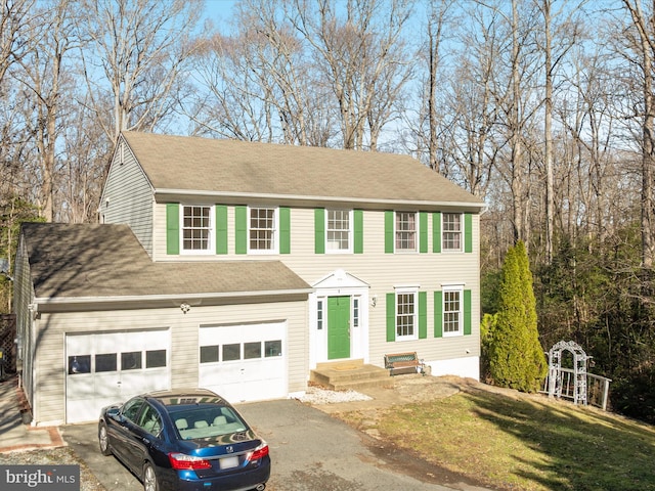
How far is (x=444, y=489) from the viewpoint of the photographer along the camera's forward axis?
33.8 ft

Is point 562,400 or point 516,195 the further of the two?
point 516,195

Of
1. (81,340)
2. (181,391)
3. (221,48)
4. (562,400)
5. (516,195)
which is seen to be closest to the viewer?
(181,391)

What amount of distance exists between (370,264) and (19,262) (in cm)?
1153

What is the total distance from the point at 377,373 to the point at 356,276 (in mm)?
3271

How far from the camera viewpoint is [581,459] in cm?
1259

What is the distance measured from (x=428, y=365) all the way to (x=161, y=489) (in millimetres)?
13887

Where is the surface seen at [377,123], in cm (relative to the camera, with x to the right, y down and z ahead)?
(304, -750, 3688)

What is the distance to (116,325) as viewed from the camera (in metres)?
14.4

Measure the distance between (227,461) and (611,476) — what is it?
752 cm

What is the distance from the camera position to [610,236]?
2631cm

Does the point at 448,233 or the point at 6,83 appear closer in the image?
the point at 448,233

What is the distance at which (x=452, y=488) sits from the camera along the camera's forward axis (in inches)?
409

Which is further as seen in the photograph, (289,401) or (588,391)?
(588,391)

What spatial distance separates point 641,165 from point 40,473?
21587 millimetres

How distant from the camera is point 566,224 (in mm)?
44156

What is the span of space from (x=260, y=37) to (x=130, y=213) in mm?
20816

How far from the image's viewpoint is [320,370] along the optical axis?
60.8 ft

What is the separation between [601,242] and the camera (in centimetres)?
2528

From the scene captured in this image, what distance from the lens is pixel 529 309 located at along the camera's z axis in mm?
21438

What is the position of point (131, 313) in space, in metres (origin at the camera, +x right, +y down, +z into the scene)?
(-4.75, 1.65, 14.59)

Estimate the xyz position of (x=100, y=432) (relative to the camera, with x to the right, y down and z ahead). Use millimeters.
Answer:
(-4349, 3583, 11539)

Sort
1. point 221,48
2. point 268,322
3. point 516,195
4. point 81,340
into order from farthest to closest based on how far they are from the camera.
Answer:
point 221,48, point 516,195, point 268,322, point 81,340
